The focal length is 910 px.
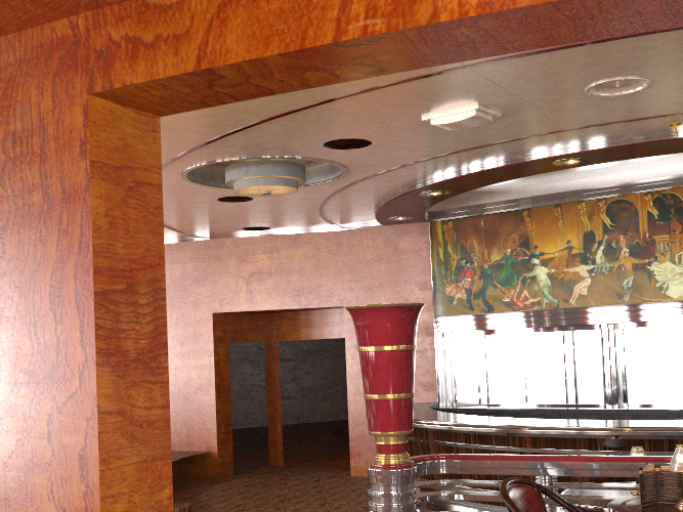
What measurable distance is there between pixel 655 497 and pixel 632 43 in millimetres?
2989

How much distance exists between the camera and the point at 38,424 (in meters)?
2.21

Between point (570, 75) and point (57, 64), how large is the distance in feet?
15.1

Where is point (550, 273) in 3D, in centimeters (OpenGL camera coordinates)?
(266, -23, -1157)

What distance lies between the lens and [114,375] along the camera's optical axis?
2176mm

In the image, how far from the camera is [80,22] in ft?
7.28

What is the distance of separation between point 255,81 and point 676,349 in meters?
9.69

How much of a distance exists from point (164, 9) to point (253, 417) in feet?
70.4

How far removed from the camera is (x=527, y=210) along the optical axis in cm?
1182

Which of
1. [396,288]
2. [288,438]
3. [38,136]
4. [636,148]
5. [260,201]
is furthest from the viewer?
[288,438]

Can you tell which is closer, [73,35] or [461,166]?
[73,35]

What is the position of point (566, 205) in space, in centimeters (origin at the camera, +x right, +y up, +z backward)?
(284, 64, -1150)

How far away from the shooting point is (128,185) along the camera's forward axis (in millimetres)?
2287

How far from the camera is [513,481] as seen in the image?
399 centimetres

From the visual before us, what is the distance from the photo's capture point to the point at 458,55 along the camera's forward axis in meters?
2.02

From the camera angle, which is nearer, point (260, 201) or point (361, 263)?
point (260, 201)

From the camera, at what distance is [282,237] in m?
13.4

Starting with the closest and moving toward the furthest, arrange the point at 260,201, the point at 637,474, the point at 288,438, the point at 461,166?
the point at 637,474
the point at 461,166
the point at 260,201
the point at 288,438

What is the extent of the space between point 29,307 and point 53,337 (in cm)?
11

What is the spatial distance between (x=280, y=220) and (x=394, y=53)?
1043 centimetres

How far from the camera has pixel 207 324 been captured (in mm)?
13542

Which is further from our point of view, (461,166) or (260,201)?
(260,201)

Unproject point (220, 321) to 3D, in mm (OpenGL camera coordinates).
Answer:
(-1818, -981, -13641)
